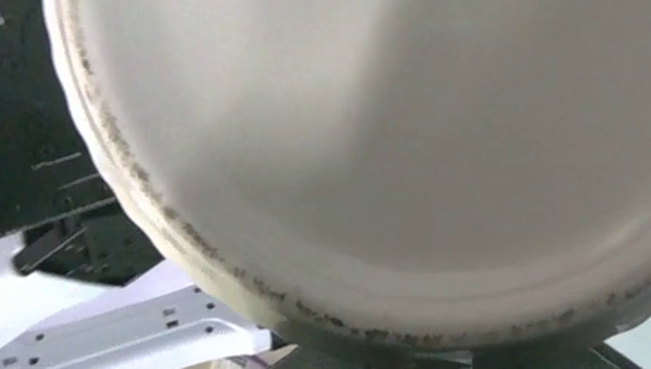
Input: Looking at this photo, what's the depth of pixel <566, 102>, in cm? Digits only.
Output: 8.2
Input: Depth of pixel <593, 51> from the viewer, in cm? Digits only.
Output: 8.2
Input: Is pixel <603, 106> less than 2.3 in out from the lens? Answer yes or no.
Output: no
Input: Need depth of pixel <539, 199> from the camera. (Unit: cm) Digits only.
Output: 8.2
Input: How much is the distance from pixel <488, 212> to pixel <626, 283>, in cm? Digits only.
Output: 2.0
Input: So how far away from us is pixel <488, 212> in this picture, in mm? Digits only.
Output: 83
